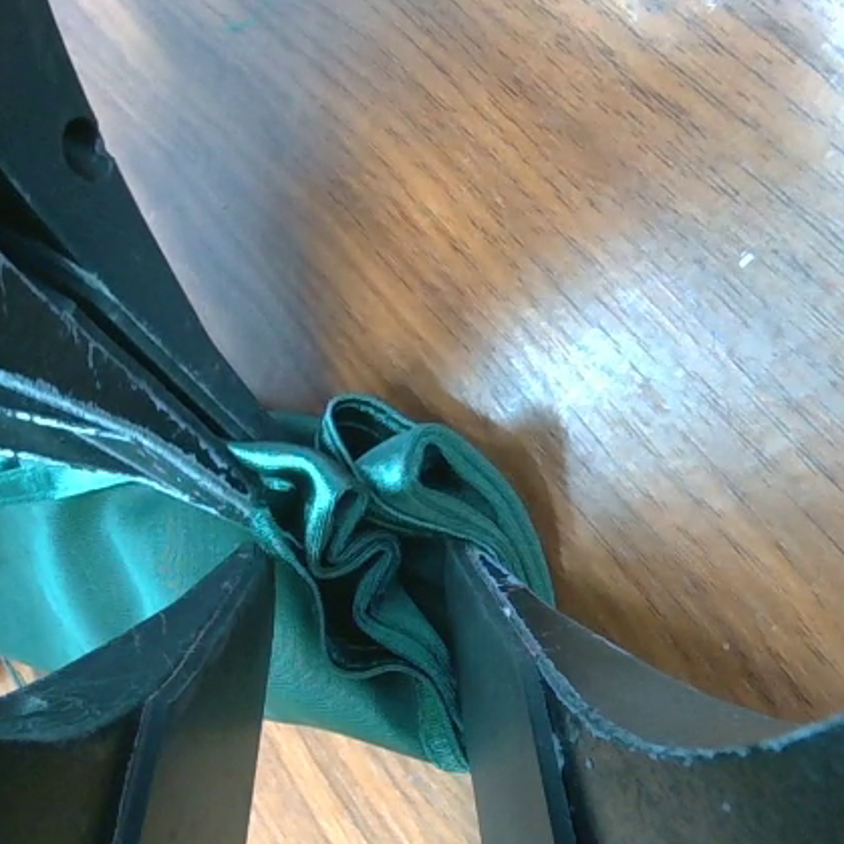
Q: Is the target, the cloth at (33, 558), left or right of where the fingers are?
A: Relative to my fingers, the cloth at (33, 558) is on my left.
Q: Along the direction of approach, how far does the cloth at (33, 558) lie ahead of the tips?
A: The gripper's remaining advance to be level with the cloth at (33, 558) is 3.4 cm.
